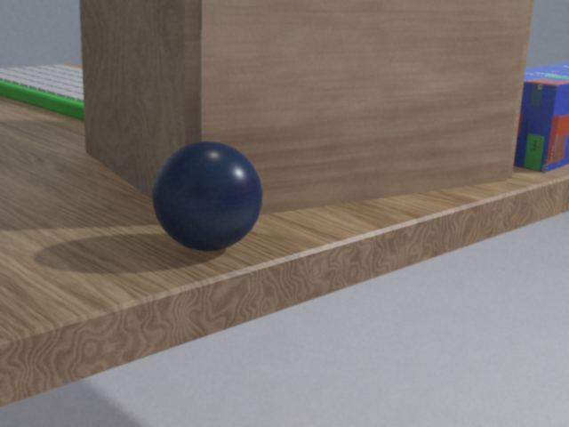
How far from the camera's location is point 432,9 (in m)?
0.498

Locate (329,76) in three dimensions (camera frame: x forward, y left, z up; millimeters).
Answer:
(473, -27, 82)

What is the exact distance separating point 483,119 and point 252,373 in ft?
4.184

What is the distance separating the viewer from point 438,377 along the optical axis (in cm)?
174.4

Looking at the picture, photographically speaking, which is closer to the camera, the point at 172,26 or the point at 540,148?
the point at 172,26

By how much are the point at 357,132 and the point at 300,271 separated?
0.119 metres

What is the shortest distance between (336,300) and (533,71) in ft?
4.971

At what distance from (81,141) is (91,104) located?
0.070 meters

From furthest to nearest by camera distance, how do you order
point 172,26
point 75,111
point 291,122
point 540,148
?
point 75,111
point 540,148
point 291,122
point 172,26

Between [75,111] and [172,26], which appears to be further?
[75,111]

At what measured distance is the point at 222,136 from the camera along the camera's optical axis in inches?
17.64

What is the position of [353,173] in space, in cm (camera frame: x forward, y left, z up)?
(50.3, -4.4, 2.5)

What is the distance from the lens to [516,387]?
1.715 m

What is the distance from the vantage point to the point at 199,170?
0.384 meters

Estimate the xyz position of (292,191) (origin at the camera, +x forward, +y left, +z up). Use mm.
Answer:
(483, -5, 13)

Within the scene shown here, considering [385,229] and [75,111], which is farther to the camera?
[75,111]

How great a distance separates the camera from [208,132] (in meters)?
0.443

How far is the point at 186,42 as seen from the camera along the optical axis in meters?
0.425

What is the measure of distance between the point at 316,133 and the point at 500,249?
2203 millimetres

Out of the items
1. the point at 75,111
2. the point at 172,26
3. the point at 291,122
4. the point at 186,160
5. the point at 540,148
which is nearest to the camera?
the point at 186,160

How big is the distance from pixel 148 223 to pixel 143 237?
0.97 inches

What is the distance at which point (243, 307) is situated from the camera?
0.395m

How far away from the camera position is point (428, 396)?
1666mm
